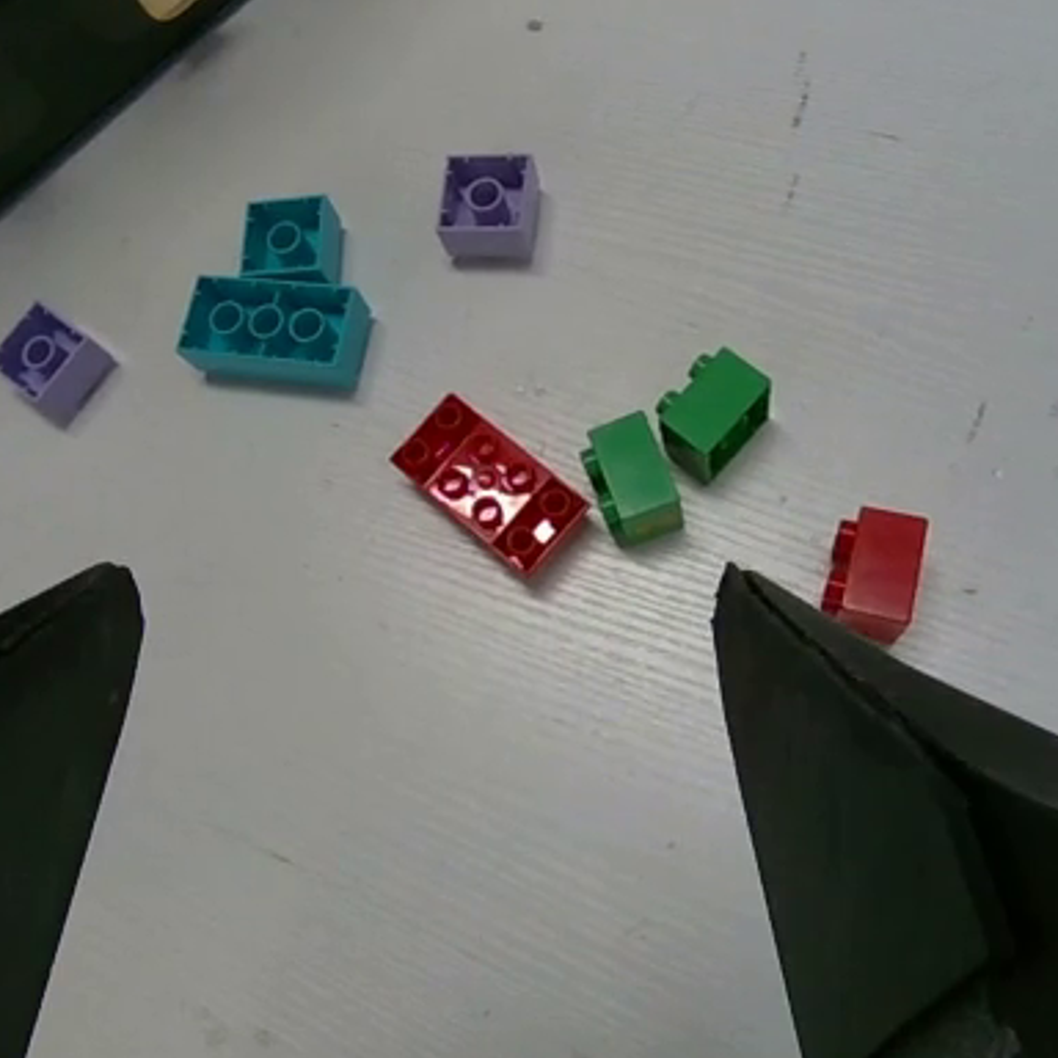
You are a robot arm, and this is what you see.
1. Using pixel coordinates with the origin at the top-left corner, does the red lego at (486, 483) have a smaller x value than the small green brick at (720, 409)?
Yes
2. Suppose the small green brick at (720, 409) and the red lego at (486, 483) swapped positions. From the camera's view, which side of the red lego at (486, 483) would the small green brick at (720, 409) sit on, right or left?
Left
